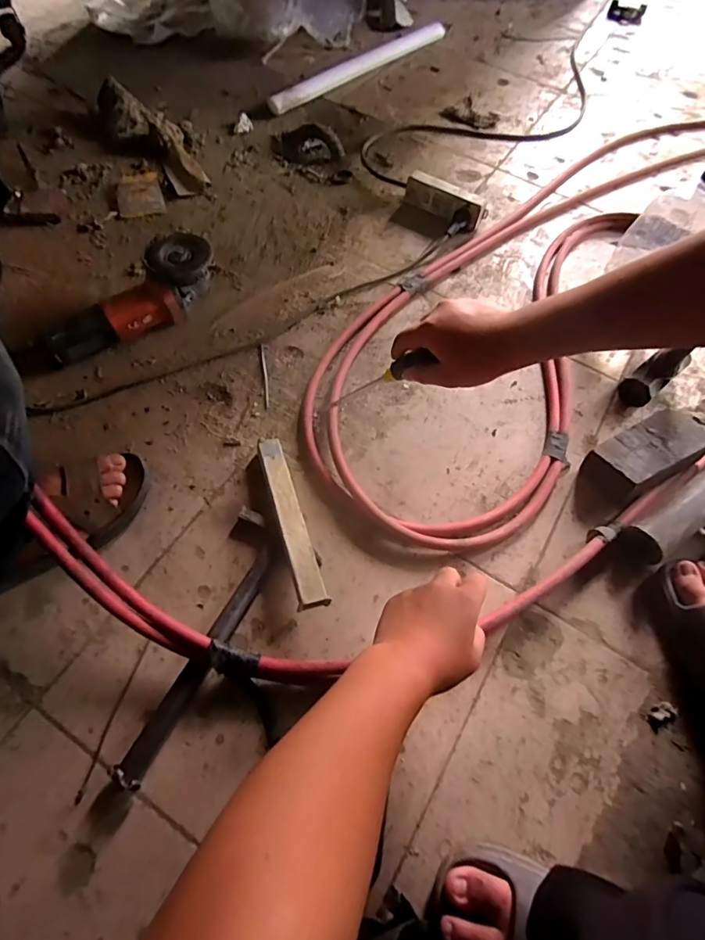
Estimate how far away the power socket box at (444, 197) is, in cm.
86.3
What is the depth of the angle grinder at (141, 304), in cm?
69.2
